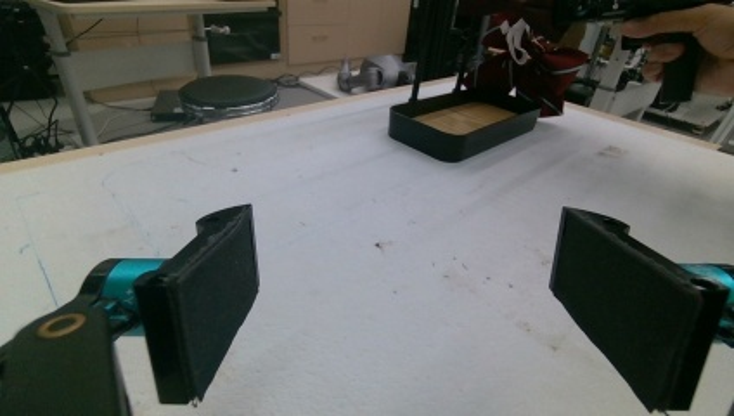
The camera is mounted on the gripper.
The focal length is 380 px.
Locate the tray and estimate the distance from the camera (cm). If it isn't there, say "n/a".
(450, 143), 36.6 cm
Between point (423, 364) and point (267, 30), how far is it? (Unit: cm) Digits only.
280.9
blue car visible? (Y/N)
N
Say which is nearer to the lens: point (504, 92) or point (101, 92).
point (504, 92)
